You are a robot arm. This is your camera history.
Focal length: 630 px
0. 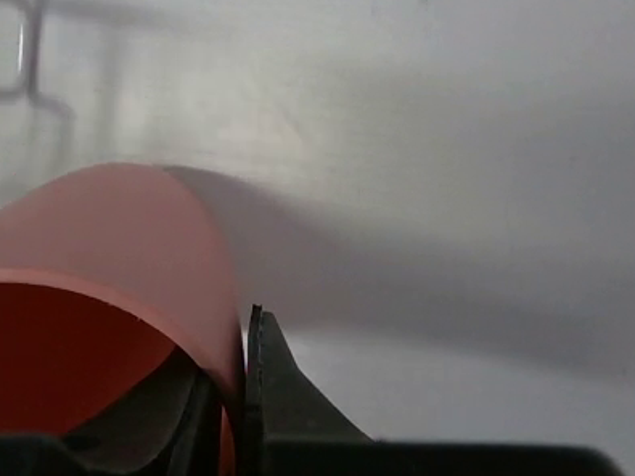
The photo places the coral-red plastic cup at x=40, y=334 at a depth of 15.7 centimetres.
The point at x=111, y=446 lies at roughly 7.0 centimetres from the camera.
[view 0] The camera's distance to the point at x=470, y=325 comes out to 19.9 centimetres.
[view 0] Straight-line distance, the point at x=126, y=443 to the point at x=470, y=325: 14.5 centimetres.
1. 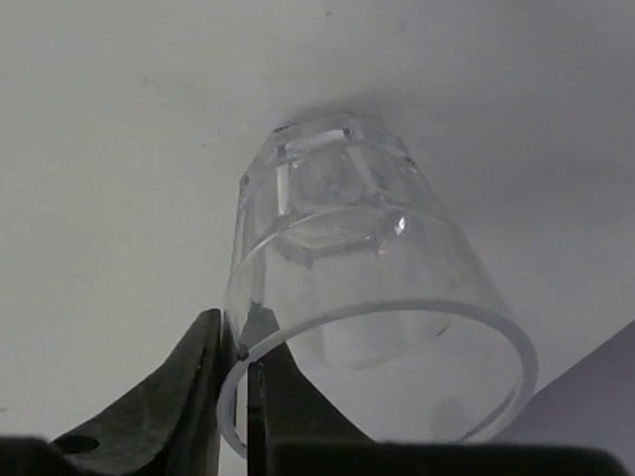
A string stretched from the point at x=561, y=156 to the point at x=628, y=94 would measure 2.4 centimetres.
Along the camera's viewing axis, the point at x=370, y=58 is 15.9 centimetres out.
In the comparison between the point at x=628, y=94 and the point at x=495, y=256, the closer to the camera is the point at x=628, y=94.
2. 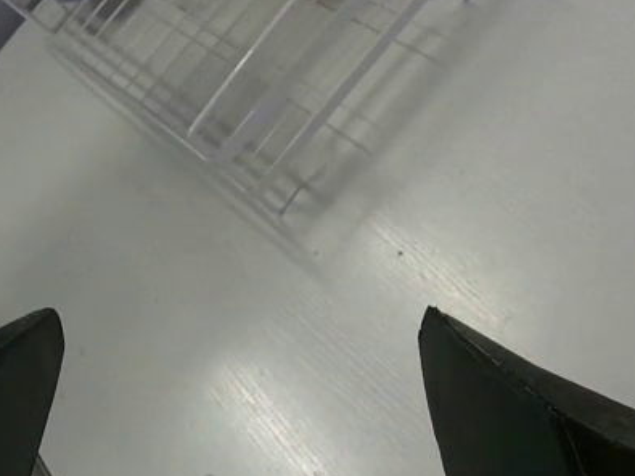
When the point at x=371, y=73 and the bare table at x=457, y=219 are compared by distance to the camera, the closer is the bare table at x=457, y=219.
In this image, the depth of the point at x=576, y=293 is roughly 40.2 centimetres.
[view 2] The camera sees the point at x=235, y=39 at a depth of 58.3 centimetres.
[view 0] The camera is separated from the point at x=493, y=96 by 18.9 centimetres.
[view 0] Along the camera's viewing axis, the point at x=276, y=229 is 20.4 centimetres out.
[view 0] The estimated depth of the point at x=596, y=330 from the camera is 19.4 centimetres.
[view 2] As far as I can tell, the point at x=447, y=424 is 13.0 centimetres from the camera.
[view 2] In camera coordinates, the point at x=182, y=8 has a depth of 62.2 centimetres.
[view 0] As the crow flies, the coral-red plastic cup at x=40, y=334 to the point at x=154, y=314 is 7.6 centimetres.
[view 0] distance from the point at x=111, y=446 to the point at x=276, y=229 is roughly 13.7 centimetres
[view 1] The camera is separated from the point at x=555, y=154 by 19.2 centimetres.
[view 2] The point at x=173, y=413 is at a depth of 47.5 centimetres.
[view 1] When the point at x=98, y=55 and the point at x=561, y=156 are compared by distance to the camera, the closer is the point at x=98, y=55.
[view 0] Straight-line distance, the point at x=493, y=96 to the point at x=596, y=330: 7.6 centimetres.
